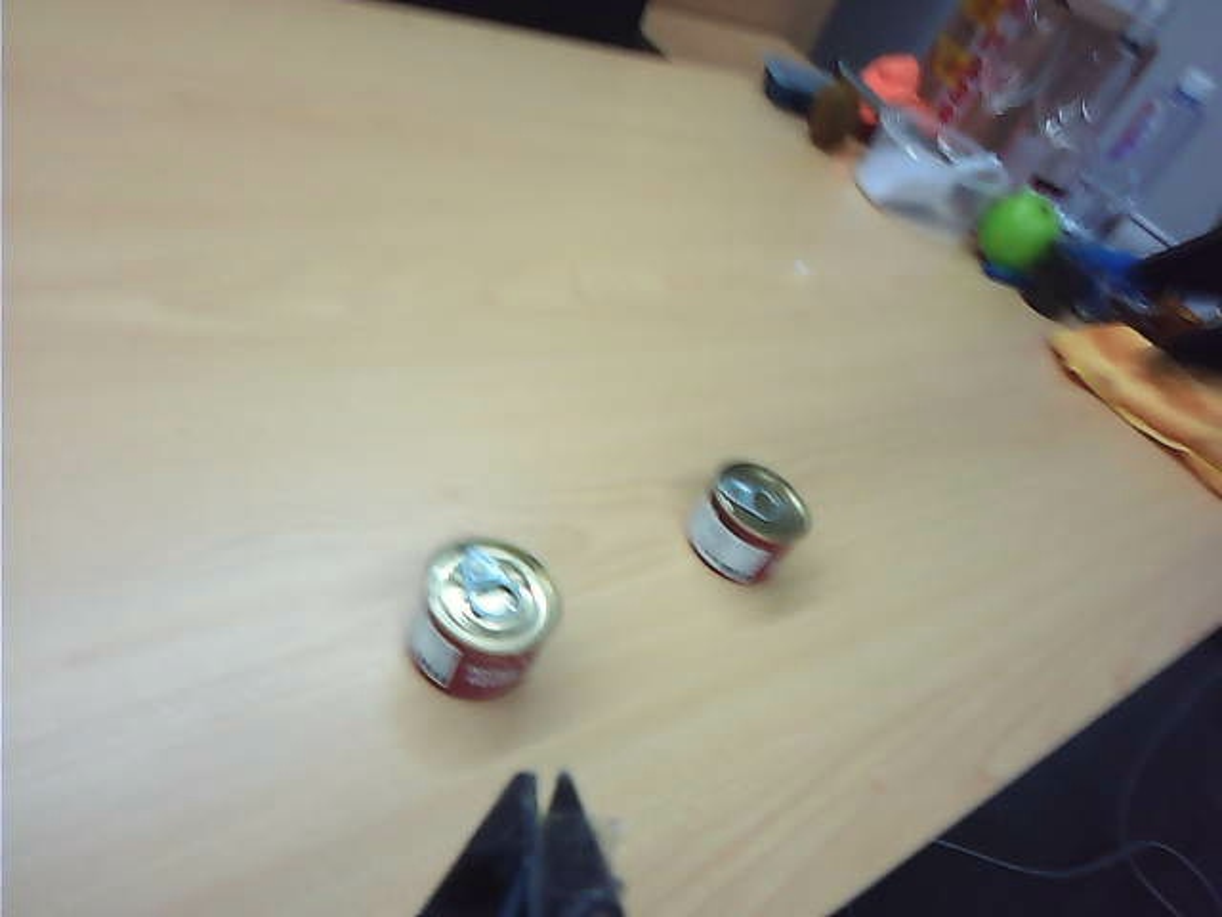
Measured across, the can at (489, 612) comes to 5 cm.
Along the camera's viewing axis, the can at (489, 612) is 33 cm out.
